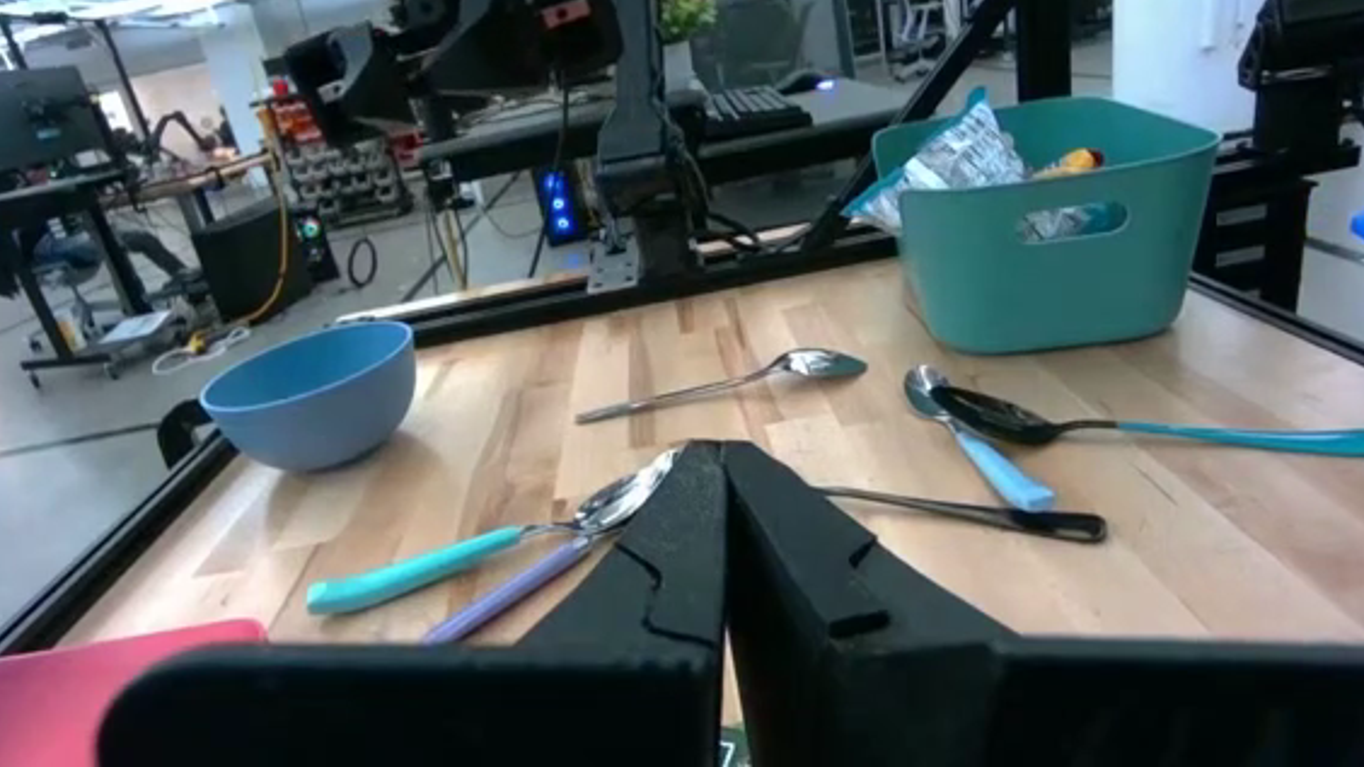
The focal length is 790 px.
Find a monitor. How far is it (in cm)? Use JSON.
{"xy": [25, 112], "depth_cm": 303.3}
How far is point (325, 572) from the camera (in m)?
0.426
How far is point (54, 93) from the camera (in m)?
3.146
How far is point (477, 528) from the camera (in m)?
0.438
